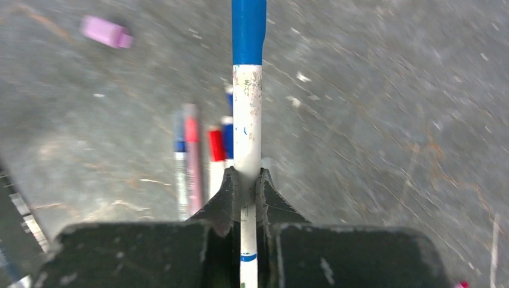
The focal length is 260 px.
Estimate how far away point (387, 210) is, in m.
0.240
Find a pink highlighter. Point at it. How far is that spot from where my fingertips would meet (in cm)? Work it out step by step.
Where the fingertips would meet: pixel (250, 174), depth ≈ 15.0 cm
Pink highlighter: pixel (103, 31), depth ≈ 26.9 cm
Ahead = object depth − fingertip depth = 26.9 − 15.0 = 11.9 cm
Right of the fingertips ≈ -15.5 cm
Down from the fingertips ≈ -13.6 cm
Distance = √(ahead² + right² + down²) = √(11.9² + (-15.5)² + (-13.6)²) = 23.8 cm
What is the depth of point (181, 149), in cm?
26.5
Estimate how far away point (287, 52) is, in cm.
25.3
